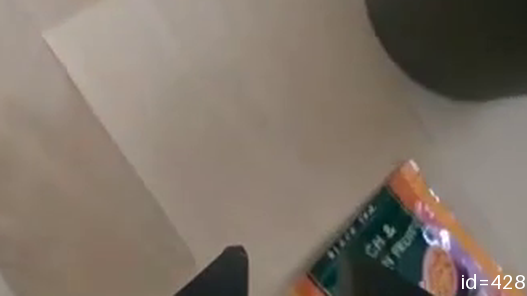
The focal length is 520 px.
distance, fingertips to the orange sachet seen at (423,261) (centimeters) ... 8.4
